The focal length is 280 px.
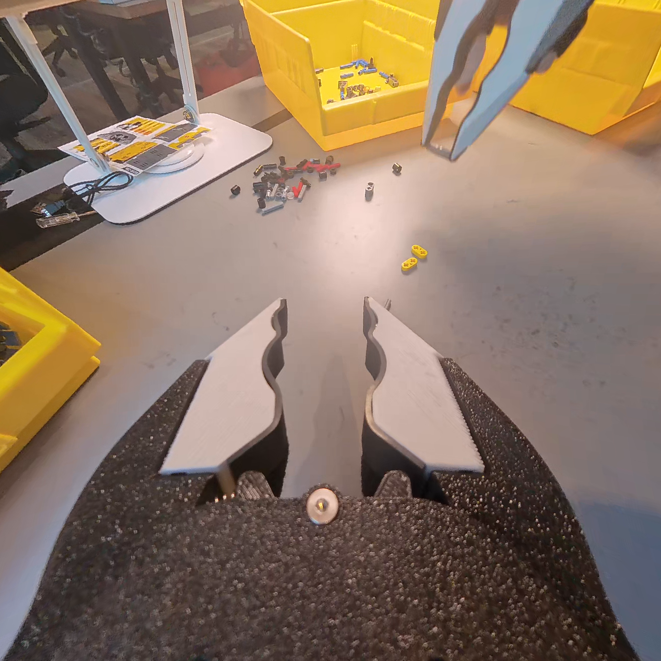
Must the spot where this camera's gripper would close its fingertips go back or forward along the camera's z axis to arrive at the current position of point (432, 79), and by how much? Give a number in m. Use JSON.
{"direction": "forward", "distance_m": 0.064}

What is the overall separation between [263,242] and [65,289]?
0.585ft

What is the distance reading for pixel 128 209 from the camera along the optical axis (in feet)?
0.979

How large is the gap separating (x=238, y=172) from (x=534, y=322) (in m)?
0.345

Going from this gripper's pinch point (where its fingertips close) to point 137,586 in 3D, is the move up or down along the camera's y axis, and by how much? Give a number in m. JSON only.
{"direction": "down", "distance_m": 0.054}

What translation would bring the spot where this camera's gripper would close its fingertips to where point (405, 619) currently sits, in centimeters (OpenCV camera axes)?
(1.1, 5.6, -11.3)

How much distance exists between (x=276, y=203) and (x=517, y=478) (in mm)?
309

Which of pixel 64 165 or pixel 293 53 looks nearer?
pixel 293 53

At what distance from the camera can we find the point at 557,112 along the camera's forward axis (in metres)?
0.348

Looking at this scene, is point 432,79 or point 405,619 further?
point 432,79

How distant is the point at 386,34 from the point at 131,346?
56.9 centimetres

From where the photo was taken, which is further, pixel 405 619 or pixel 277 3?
pixel 277 3

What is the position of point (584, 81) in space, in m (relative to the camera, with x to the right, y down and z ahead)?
(0.284, -0.279, 0.310)

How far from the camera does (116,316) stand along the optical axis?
22.7cm

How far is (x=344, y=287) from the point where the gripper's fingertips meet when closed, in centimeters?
8.3

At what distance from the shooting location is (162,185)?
1.049 feet

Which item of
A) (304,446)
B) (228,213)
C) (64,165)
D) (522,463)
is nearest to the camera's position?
(522,463)

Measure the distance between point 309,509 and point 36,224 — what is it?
423mm

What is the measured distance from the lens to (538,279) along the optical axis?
0.226 meters

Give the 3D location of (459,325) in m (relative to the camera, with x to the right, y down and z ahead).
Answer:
(0.096, -0.003, 0.207)

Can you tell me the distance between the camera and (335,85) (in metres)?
0.451

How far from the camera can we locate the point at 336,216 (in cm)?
28.2

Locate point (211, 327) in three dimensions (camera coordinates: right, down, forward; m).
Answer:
(-0.093, -0.002, 0.217)

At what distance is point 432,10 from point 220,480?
0.549m

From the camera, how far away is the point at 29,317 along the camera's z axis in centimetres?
16.8

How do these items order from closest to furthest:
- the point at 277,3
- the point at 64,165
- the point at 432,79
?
1. the point at 432,79
2. the point at 64,165
3. the point at 277,3

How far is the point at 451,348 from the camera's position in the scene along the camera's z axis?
0.197 metres
